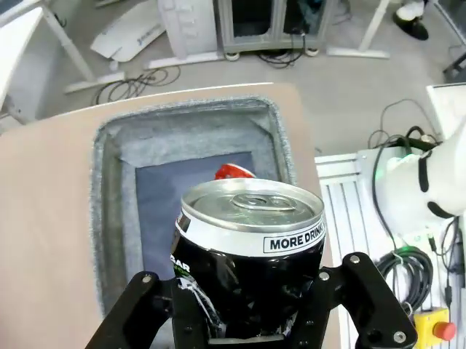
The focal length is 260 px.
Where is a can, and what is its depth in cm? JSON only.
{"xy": [248, 245], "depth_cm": 8.8}
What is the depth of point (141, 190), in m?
0.338
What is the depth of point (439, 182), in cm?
29.4
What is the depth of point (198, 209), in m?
0.102
